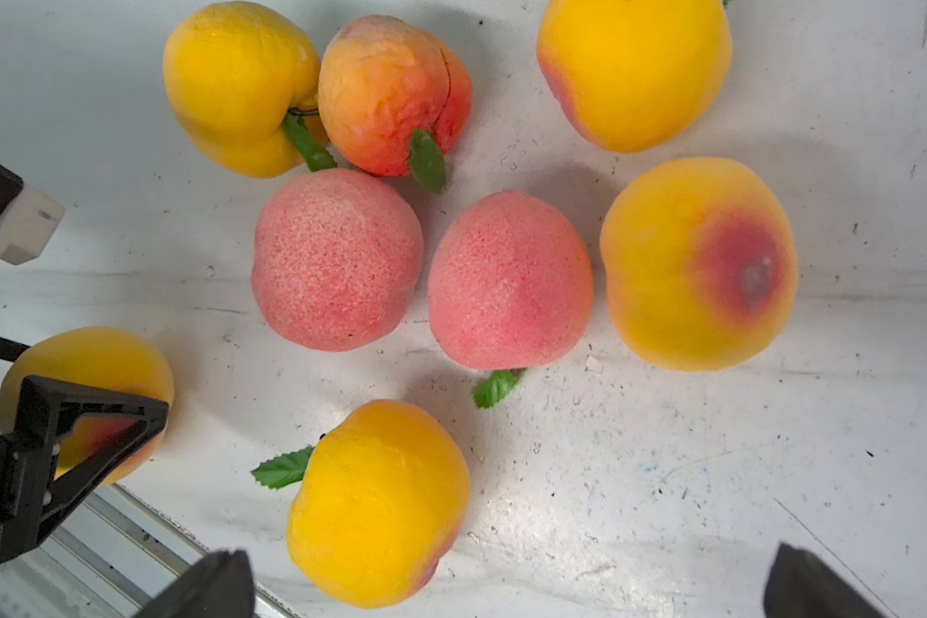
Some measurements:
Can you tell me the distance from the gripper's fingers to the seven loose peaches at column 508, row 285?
4.8 inches.
